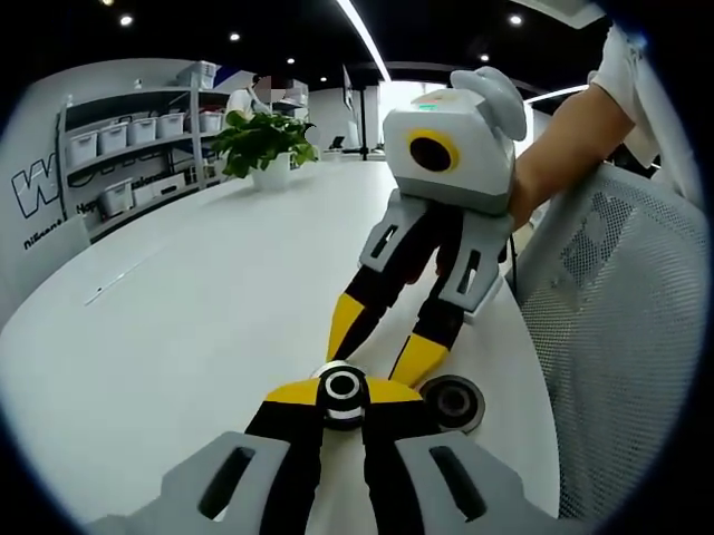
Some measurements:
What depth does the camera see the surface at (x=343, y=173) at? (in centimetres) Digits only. 103.9
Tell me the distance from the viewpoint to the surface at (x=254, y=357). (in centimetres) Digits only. 16.2
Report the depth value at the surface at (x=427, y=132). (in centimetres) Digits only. 9.7
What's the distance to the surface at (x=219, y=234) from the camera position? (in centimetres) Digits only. 39.9
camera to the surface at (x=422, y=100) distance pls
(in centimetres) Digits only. 9.8
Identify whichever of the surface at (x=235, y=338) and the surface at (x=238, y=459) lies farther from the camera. surface at (x=235, y=338)
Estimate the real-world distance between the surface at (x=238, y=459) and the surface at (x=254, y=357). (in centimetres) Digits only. 12.4
